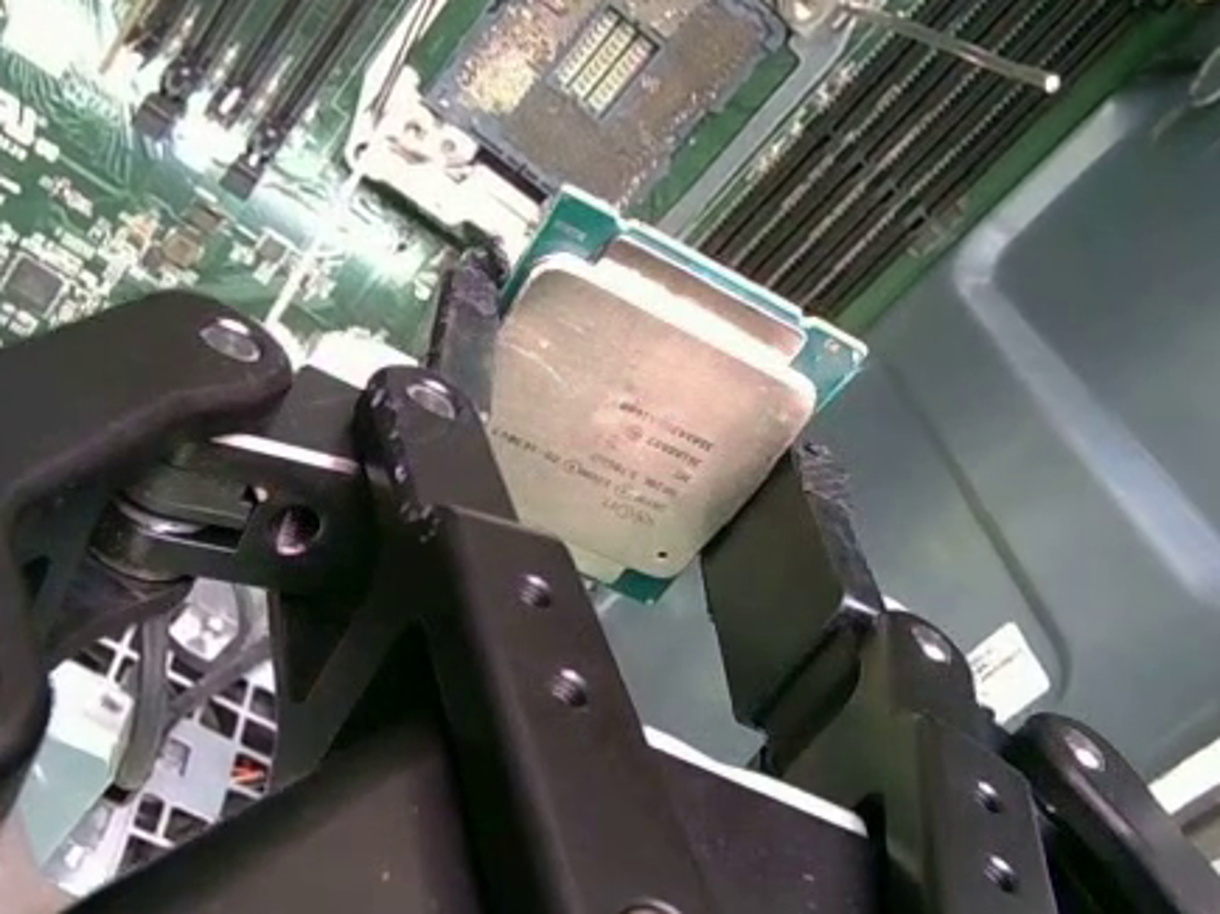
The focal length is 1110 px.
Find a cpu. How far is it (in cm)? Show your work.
Position in the image: (652, 385)
Opposite edges: (496, 333), (762, 479)
Size in the image = sqrt((762 - 496)^2 + (479 - 333)^2) = 303 px
Real size ≈ 4.2 cm
Distance from the camera = focal length * real size / size in the image = 1110 * 4.2 / 303 = 15.4 cm
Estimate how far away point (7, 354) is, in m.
0.09
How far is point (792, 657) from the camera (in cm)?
13.3
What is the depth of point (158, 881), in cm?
6.1
